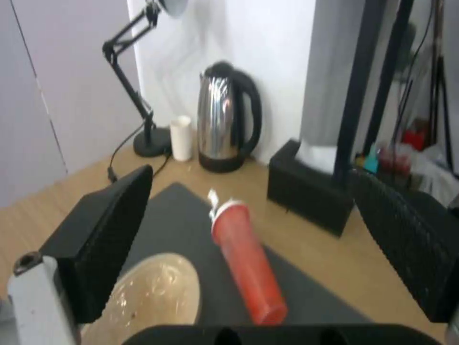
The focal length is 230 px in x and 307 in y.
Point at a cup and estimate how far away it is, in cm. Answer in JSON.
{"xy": [180, 125], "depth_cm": 73.6}
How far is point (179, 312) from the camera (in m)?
0.359
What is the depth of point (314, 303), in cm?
42.7
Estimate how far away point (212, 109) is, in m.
0.660
